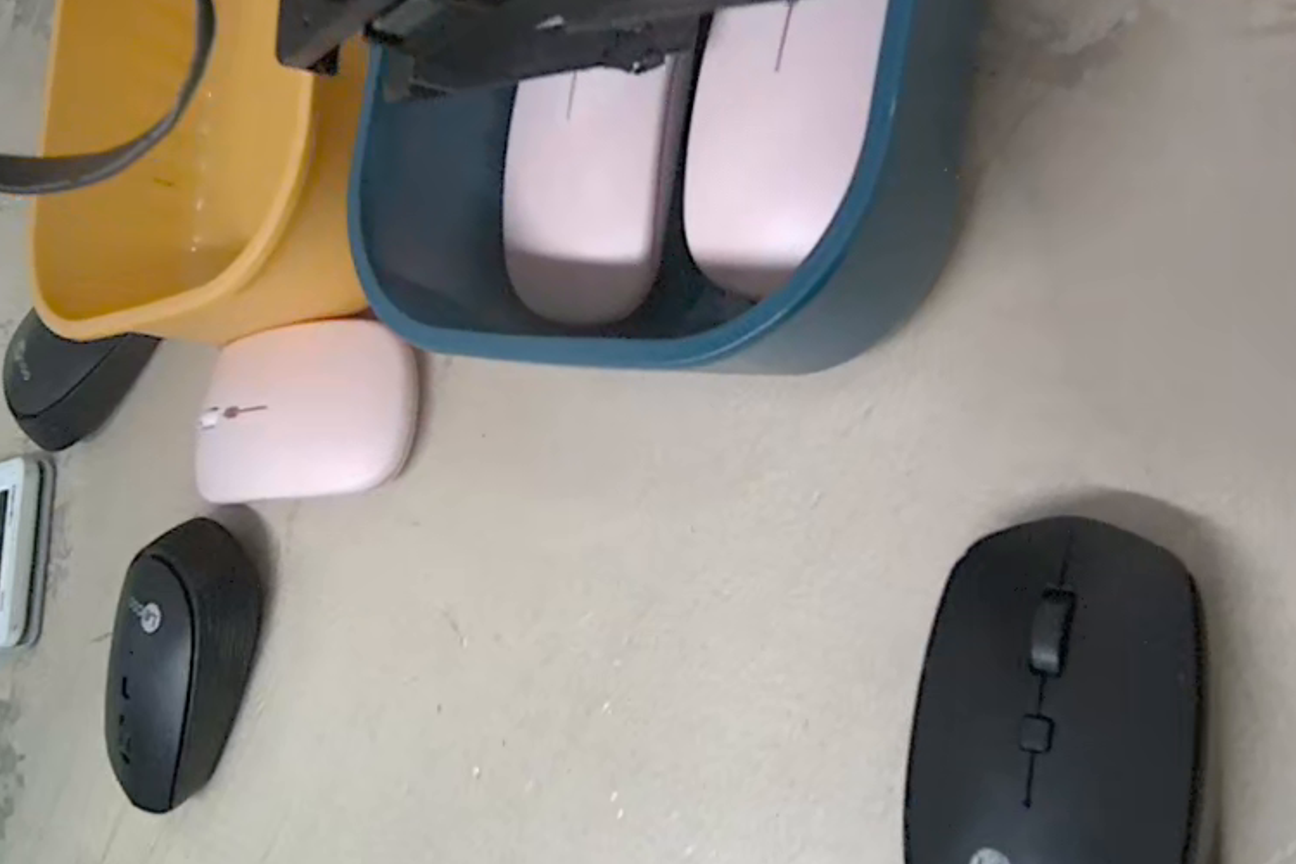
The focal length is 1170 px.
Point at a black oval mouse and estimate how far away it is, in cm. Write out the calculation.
Pixel: (189, 612)
Edges: (109, 650), (247, 678)
Span in the image = √((247 − 109)² + (678 − 650)²) = 141 px
True span ≈ 5.1 cm
Distance = focal length × true span ÷ span in the image = 1170 × 5.1 ÷ 141 = 42.3 cm
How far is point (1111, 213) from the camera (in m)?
0.27
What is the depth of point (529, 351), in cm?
27.3
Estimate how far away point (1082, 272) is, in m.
0.27
